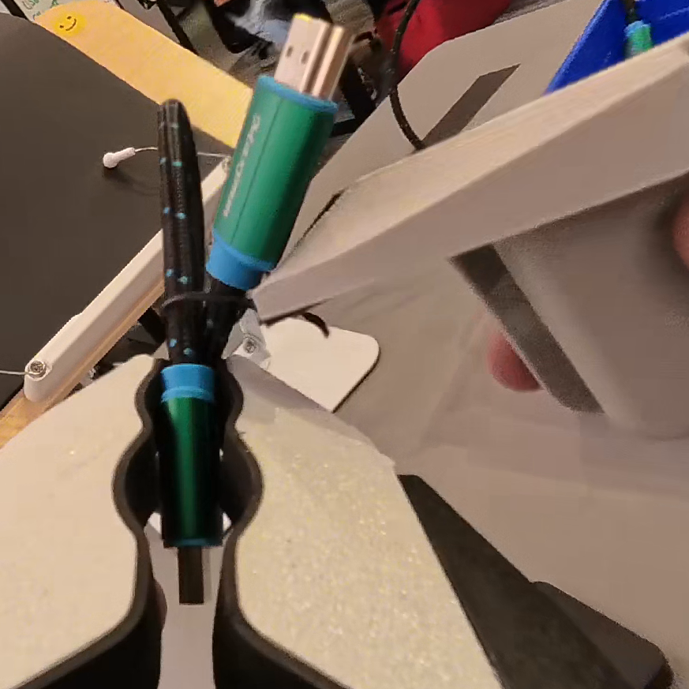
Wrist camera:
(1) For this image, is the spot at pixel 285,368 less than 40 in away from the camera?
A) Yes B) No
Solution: A) Yes
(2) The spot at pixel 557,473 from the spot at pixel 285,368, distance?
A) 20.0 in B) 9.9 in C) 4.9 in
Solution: B) 9.9 in
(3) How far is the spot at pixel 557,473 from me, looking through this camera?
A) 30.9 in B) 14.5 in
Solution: B) 14.5 in
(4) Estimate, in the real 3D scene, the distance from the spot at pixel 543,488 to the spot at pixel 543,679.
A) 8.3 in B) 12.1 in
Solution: B) 12.1 in
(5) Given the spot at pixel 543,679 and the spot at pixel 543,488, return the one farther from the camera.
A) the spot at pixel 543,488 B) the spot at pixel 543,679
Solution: A) the spot at pixel 543,488
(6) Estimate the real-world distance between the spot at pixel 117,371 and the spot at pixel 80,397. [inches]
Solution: 0.4 in
